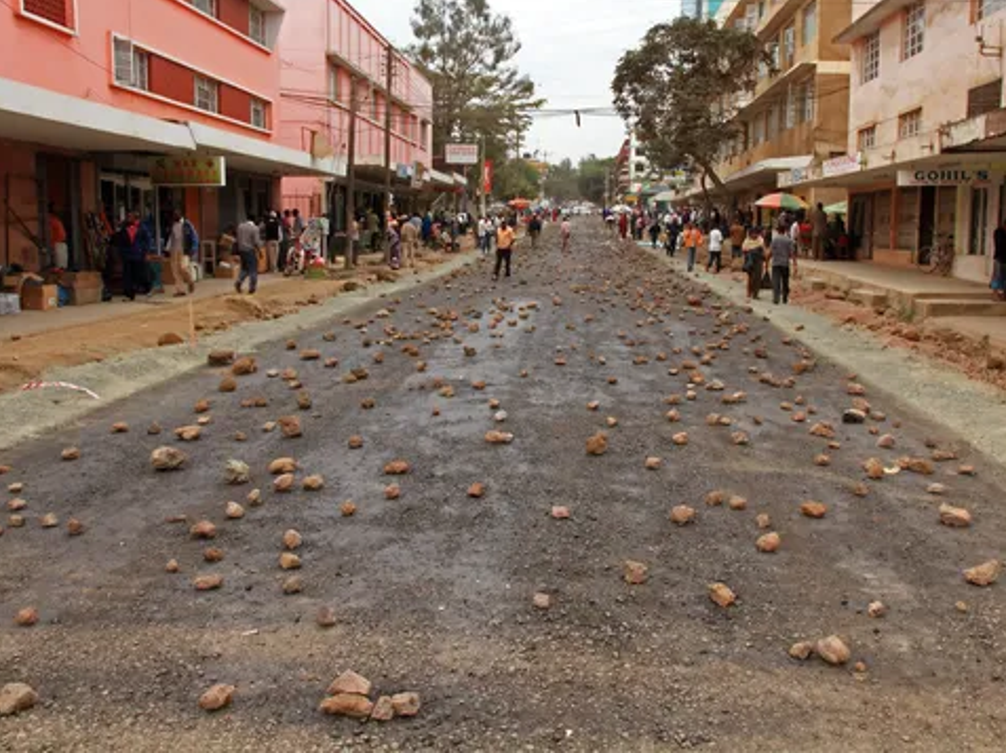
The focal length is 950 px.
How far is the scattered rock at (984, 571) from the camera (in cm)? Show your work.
Opposite edges: (964, 581), (1001, 566)
True size ≈ 19.5 cm
Size in pixels = sqrt((1001 - 964)^2 + (581 - 566)^2) = 40 px
Depth = focal length * true size / size in pixels = 950 * 19.5 / 40 = 463.1 cm
